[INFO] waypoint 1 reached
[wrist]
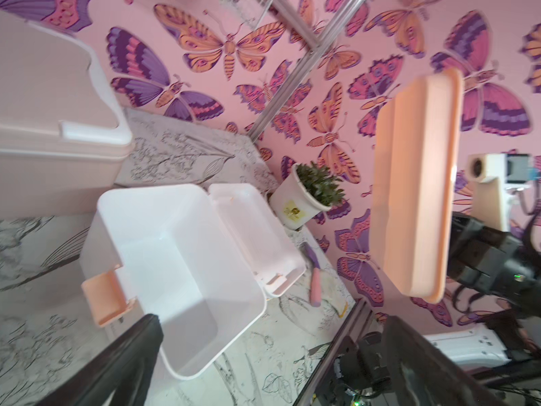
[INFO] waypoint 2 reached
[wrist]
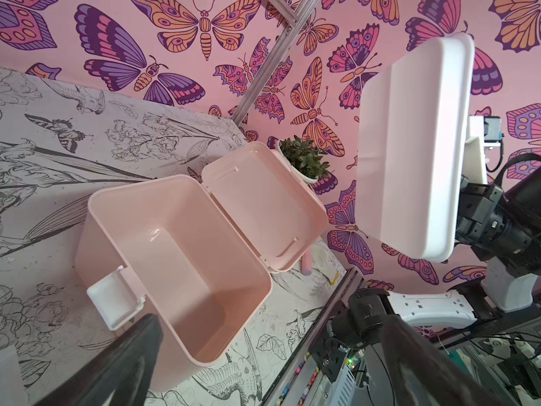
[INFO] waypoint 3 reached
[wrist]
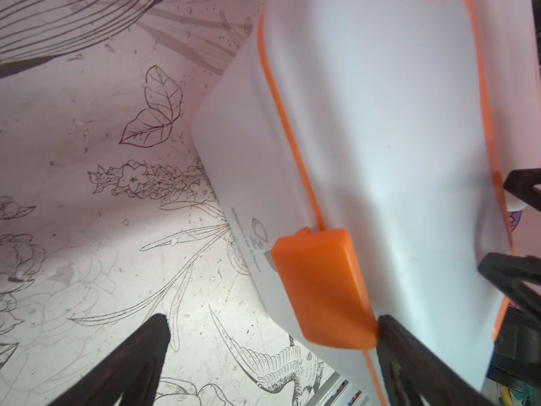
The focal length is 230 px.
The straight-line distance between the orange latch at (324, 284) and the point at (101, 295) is 15.9 cm.
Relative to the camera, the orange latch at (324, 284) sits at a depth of 9.1 cm.
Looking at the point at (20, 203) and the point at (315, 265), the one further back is the point at (20, 203).
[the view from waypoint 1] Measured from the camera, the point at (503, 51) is 53.9 cm away.
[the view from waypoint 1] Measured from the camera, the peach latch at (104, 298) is 22.7 cm away.
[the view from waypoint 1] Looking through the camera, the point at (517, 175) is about 25.2 cm away.
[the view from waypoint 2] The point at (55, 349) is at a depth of 25.4 cm.
